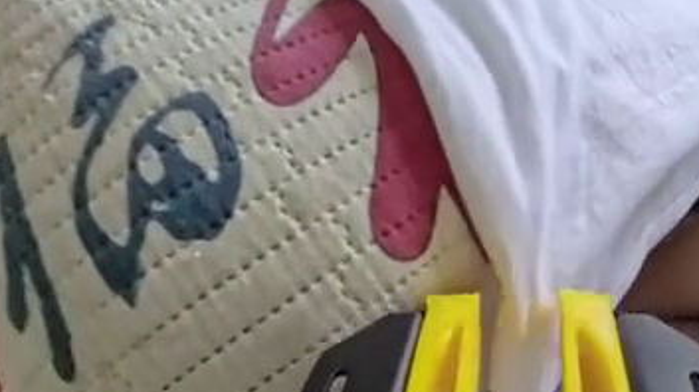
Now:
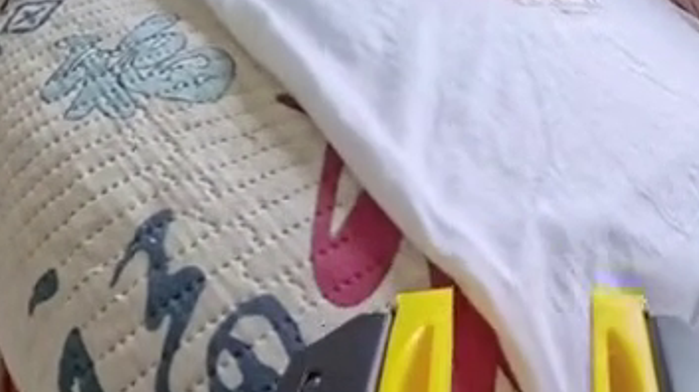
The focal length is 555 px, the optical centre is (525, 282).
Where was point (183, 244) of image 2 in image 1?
[119, 45]
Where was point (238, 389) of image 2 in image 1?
[158, 183]
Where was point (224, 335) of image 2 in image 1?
[150, 129]
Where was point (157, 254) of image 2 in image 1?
[93, 56]
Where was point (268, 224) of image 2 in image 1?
[210, 28]
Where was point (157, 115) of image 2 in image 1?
out of view
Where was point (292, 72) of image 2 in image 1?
out of view
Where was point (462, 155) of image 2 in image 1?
out of view
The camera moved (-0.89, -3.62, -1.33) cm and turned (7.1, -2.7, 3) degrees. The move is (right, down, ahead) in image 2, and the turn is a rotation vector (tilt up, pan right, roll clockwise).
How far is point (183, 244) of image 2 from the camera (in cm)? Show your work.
Match in image 1: (119, 45)
Lens distortion: too large to triangulate
Depth by eye ≈ 16.2 cm
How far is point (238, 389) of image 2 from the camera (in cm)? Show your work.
Match in image 1: (158, 183)
Lens distortion: too large to triangulate
Depth by eye ≈ 14.8 cm
